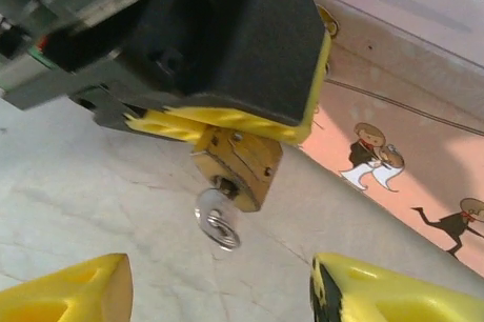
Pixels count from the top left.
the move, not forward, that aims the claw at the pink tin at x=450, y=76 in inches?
3.0in right; 1.0in up
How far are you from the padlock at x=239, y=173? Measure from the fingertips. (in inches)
1.6in
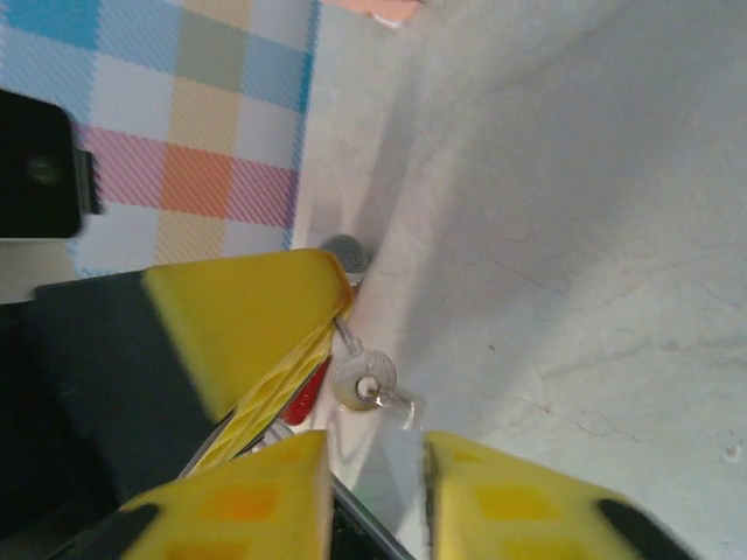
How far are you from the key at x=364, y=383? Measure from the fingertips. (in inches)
0.7in
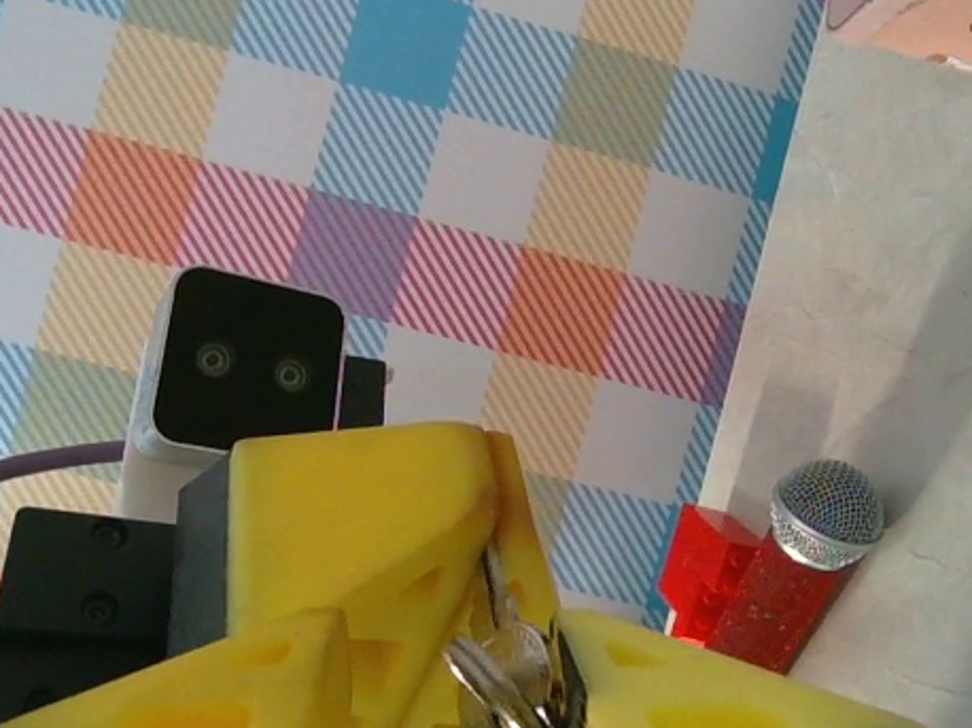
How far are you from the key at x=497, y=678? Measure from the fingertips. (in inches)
0.3in
